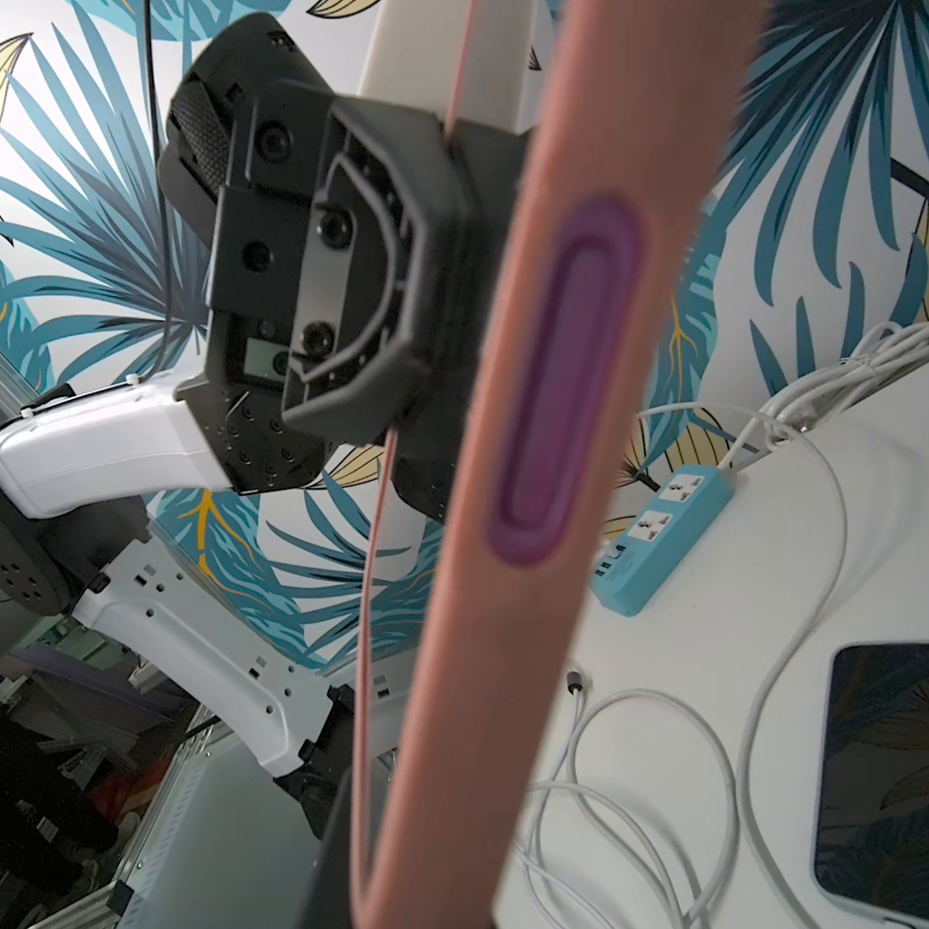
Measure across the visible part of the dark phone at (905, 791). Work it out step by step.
Real size ≈ 14.3 cm
Endpoints: (905, 644), (905, 918)
Size in pixels = 918 − 644 = 274 px
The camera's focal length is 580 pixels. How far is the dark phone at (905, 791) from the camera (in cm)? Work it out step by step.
Depth = focal length × real size ÷ size in pixels = 580 × 14.3 ÷ 274 = 30.3 cm
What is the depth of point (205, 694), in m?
0.429
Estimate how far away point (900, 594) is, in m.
0.384
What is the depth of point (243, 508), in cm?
76.2
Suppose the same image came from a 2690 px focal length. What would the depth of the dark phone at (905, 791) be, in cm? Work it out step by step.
Depth = focal length × real size ÷ size in pixels = 2690 × 14.3 ÷ 274 = 140.4 cm
